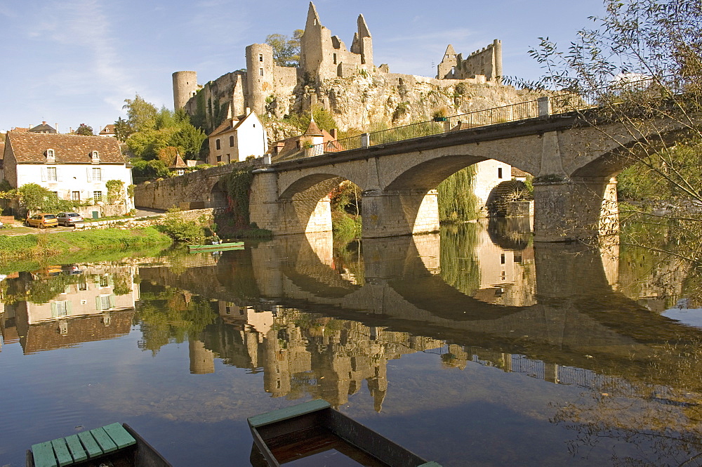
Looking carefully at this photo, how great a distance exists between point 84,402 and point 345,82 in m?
55.0

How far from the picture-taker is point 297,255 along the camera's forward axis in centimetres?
2383

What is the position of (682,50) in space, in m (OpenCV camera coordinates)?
(3.72, -2.05, 5.95)

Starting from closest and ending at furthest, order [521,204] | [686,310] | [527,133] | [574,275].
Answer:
[686,310]
[574,275]
[527,133]
[521,204]

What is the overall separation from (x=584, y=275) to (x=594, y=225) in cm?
841

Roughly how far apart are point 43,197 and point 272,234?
53.1 feet

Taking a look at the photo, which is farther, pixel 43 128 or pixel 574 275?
pixel 43 128

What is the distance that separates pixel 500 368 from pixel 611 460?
2.51 m

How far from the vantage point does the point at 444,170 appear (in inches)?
1080

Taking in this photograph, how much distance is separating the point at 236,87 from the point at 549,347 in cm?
5584

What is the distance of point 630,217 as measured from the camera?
684 cm

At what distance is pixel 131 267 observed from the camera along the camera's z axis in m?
21.6

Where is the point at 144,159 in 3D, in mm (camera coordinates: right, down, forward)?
(-22605, -8087, 58188)

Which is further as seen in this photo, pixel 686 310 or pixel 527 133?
pixel 527 133

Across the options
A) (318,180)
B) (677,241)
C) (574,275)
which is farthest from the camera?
(318,180)

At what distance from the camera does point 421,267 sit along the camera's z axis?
695 inches

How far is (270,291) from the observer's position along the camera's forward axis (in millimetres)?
14625

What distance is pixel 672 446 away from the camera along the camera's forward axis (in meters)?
4.90

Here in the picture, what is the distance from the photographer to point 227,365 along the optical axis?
8.09m

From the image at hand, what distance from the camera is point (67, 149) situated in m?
40.4

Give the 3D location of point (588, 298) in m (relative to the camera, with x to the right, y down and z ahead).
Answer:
(5.13, 1.39, 11.45)

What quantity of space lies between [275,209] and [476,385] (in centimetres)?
2961

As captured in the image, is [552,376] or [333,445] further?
[552,376]
